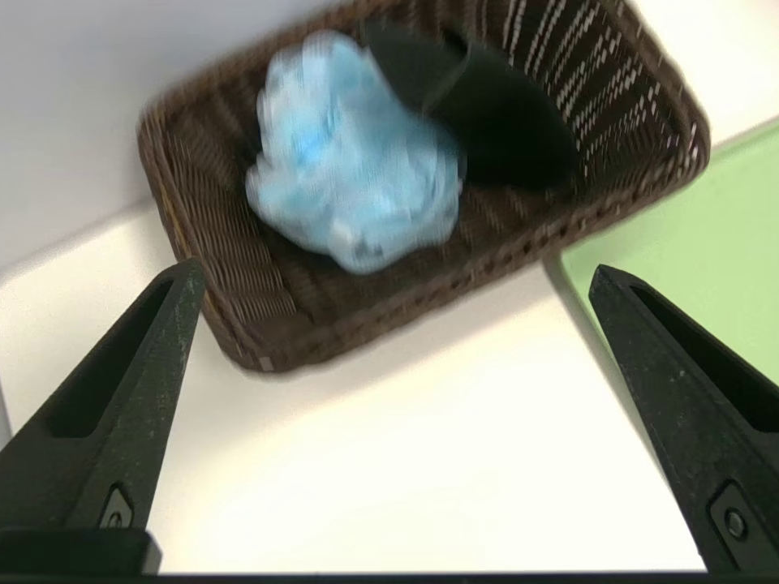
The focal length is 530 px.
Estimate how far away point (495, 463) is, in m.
0.351
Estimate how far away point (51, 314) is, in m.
0.431
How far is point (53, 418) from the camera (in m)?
0.077
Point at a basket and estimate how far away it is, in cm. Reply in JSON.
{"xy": [292, 311], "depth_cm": 38.0}
